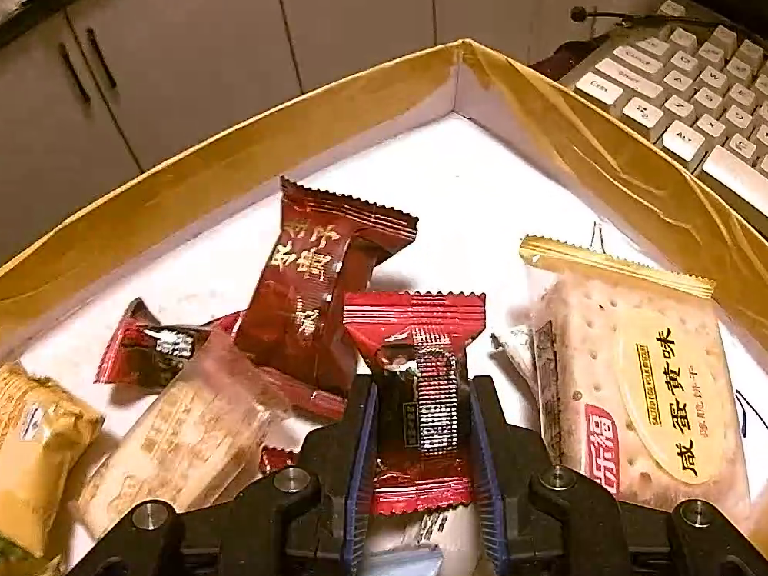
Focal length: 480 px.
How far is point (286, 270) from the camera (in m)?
0.14
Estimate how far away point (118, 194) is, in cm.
15.8
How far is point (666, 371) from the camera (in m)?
0.12
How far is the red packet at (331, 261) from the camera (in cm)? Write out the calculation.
True size ≈ 6.2 cm
Edge pixels: (296, 379), (351, 197)
Size in pixels = √((351 − 296)² + (379 − 197)²) = 190 px
Depth = focal length × true size ÷ size in pixels = 480 × 6.2 ÷ 190 = 15.7 cm
